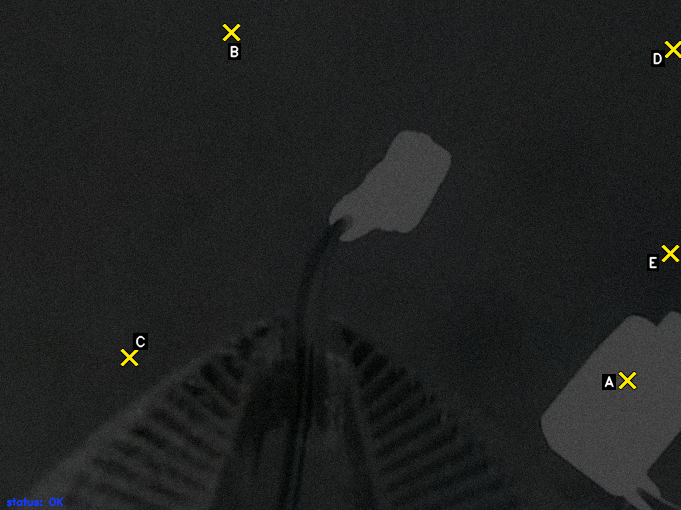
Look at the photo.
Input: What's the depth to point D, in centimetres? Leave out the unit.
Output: 24.1
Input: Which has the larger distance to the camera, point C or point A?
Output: point C
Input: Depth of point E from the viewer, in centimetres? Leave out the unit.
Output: 24.2
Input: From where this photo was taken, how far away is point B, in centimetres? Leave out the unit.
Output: 26.0
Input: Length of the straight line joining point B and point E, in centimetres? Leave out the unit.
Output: 17.0
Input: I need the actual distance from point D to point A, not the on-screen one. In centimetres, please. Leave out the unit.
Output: 11.1
